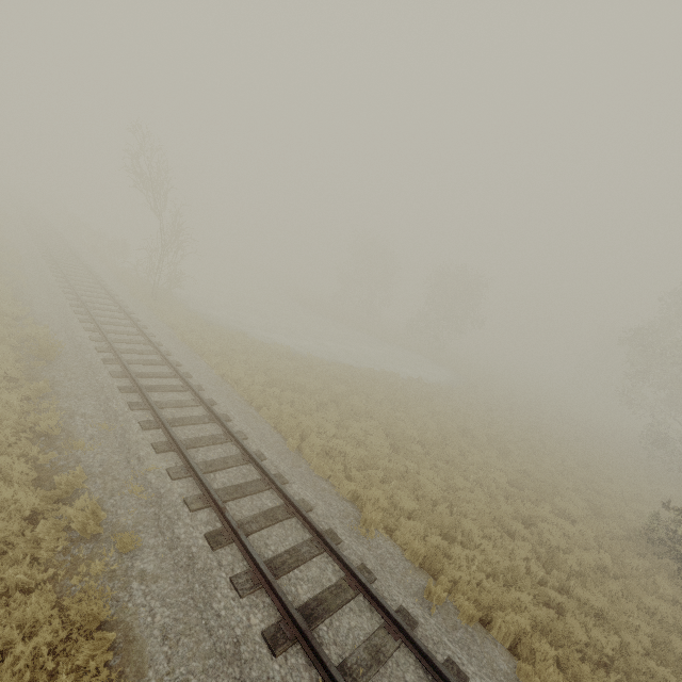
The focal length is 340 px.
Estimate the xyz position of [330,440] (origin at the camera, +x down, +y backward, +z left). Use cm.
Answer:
(366, -1253, 37)

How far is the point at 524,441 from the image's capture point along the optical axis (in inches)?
796

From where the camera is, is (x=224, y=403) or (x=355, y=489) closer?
(x=355, y=489)

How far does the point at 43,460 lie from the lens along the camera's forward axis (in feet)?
23.2

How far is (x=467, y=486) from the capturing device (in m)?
12.4

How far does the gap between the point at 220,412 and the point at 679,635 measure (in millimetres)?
13234

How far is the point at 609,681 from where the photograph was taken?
6.78 meters

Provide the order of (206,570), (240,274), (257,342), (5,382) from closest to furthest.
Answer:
(206,570) → (5,382) → (257,342) → (240,274)

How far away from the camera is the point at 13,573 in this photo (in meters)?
5.11

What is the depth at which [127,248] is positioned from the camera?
32.2 metres

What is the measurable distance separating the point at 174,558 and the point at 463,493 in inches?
356

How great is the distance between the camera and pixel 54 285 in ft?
55.1

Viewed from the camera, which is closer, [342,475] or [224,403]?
[342,475]

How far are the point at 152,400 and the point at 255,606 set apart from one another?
672 cm

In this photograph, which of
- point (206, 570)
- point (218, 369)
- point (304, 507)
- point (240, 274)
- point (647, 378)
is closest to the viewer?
point (206, 570)

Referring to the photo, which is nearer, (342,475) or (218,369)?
(342,475)

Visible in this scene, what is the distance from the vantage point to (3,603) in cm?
491

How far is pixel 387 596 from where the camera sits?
254 inches

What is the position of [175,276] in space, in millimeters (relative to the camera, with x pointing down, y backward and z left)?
(-3956, -20922, 10167)

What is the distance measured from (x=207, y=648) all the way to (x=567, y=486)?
16639mm

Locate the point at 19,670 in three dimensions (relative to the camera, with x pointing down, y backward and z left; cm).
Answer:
(411, -425, 400)
